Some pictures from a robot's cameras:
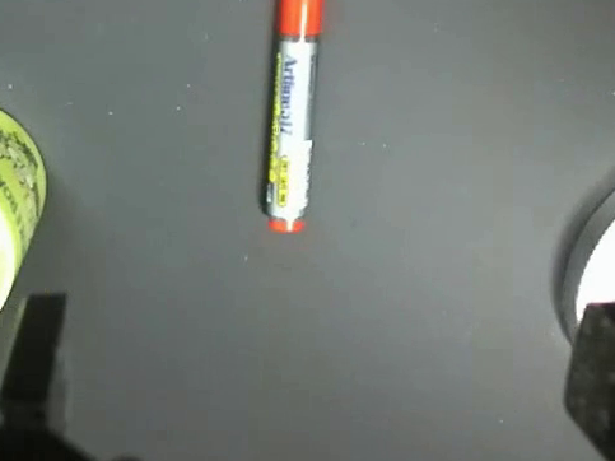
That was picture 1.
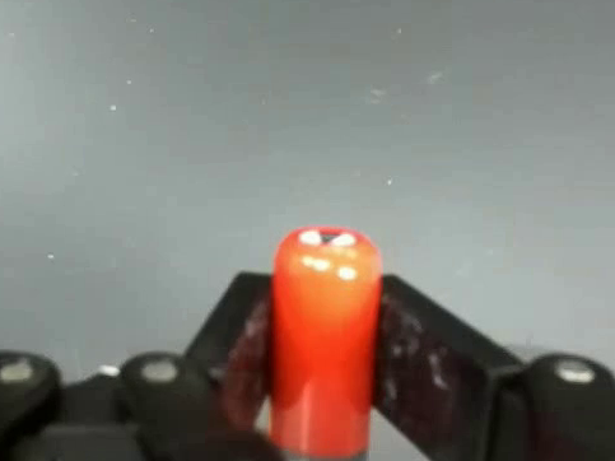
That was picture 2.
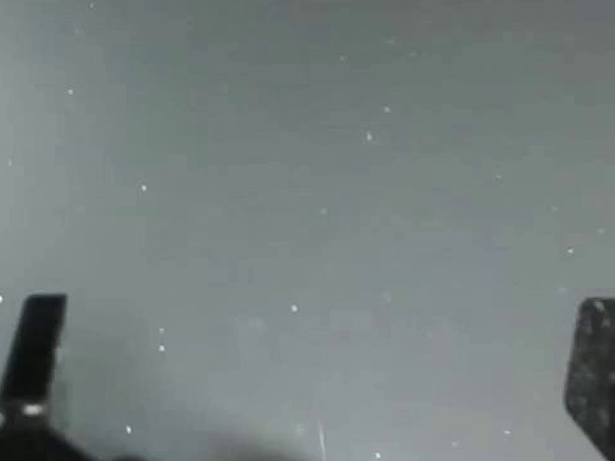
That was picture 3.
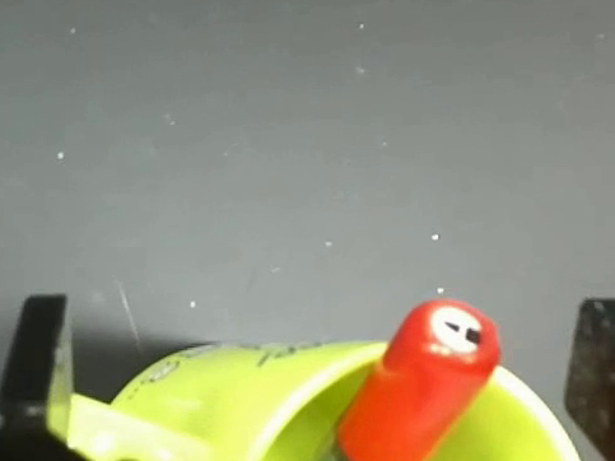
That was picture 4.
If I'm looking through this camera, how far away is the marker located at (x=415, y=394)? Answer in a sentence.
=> The estimated depth of the marker located at (x=415, y=394) from the camera is 17 centimetres.
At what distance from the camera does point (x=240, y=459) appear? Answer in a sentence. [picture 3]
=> Along the camera's viewing axis, point (x=240, y=459) is 31 centimetres out.
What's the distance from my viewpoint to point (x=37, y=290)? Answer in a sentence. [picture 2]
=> From the look of it, point (x=37, y=290) is 39 centimetres from the camera.
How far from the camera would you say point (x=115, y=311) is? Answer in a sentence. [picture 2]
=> The z-distance from the camera to point (x=115, y=311) is 40 centimetres.
